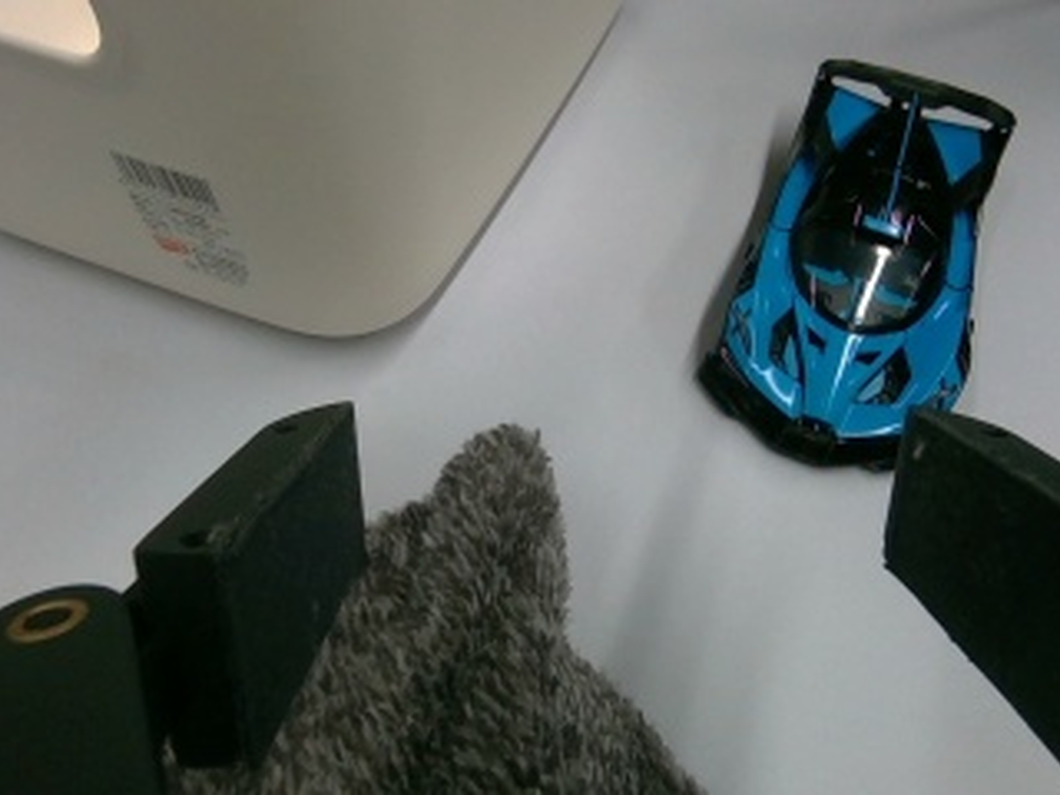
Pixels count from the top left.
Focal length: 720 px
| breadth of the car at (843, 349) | 0.064m. |
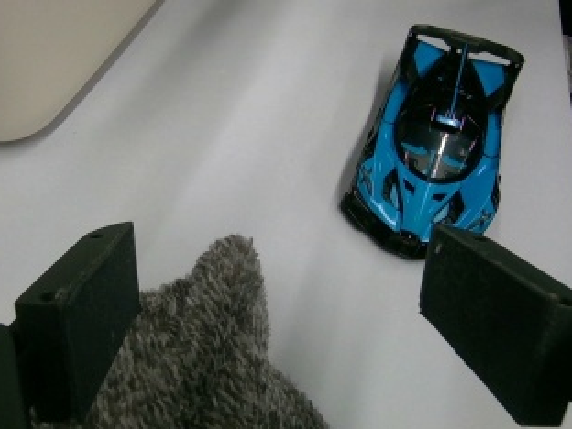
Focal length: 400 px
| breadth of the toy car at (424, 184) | 0.065m. |
